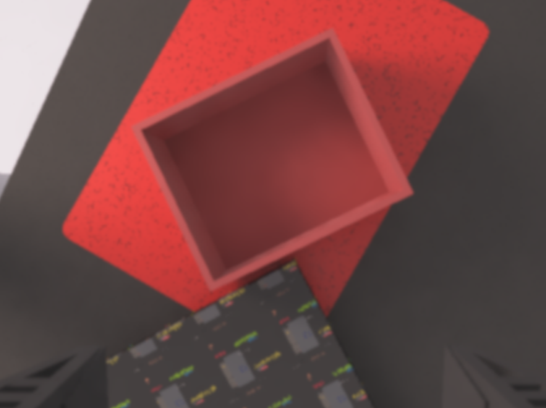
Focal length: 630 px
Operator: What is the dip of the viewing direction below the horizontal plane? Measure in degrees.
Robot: 87
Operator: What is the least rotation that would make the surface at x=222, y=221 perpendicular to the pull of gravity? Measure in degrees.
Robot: 0
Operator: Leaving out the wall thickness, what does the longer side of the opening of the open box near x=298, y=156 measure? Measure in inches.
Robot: 6
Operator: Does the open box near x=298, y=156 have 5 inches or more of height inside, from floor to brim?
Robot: No
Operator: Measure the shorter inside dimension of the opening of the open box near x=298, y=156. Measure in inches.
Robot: 5
